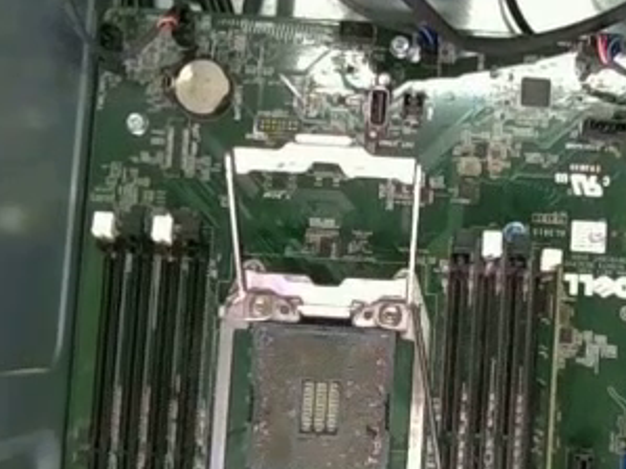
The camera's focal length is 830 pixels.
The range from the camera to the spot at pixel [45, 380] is 29.3 cm.
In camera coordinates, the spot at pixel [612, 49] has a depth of 29.0 cm.
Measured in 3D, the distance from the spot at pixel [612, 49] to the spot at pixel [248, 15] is 13.5 cm.
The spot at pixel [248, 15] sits 32.1 cm from the camera.
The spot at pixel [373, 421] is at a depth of 29.6 cm.
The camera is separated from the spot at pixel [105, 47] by 32.0 cm.
